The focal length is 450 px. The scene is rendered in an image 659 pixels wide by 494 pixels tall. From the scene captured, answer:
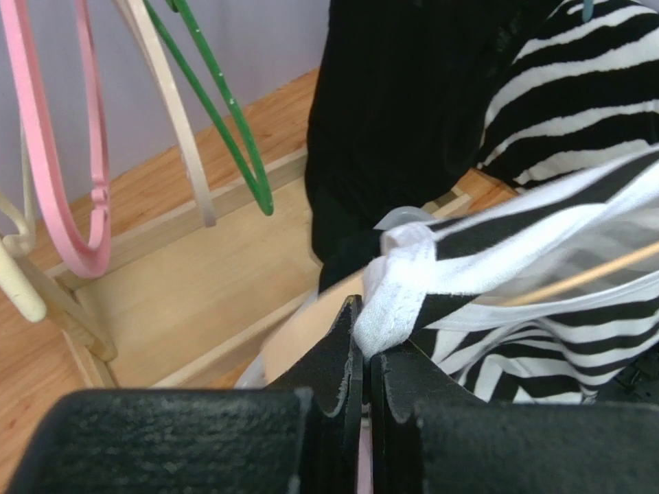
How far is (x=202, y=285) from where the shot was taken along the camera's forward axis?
0.651 metres

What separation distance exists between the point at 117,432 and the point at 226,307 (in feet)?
2.026

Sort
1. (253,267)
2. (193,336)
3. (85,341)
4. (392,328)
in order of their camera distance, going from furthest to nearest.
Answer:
(253,267)
(193,336)
(85,341)
(392,328)

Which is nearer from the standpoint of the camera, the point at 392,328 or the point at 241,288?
the point at 392,328

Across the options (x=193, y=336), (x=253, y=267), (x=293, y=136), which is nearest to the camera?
(x=193, y=336)

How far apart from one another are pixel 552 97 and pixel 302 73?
19.24 inches

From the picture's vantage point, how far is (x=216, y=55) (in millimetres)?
746

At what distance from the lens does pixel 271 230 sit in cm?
70.3

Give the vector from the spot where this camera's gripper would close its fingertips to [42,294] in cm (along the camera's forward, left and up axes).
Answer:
(30.6, 28.9, -2.6)

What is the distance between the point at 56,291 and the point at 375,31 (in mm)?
455

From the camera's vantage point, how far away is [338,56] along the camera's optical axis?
0.594 meters

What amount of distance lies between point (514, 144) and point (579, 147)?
0.329ft

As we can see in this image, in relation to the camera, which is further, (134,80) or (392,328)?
(134,80)

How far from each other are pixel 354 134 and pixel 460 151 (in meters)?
0.174

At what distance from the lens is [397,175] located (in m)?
0.648

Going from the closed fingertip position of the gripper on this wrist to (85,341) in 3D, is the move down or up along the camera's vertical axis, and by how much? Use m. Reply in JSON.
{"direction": "down", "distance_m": 0.088}

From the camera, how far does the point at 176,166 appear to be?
78.1 cm

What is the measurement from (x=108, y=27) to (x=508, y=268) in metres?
0.668

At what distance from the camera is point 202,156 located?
0.793 m

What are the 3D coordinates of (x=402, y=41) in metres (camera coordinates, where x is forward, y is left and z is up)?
(0.505, -0.084, 0.235)

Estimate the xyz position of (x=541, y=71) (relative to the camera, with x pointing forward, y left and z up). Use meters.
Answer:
(0.636, -0.316, 0.261)

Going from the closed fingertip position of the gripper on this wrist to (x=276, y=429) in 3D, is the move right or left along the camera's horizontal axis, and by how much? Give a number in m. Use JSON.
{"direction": "left", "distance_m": 0.017}

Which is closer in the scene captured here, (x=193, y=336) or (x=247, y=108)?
(x=193, y=336)

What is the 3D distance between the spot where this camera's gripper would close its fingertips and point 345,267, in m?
0.396

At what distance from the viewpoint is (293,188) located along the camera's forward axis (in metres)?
0.748

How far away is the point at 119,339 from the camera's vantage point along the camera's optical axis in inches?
23.97

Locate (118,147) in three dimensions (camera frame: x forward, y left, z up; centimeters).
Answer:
(73.4, 33.1, 15.6)
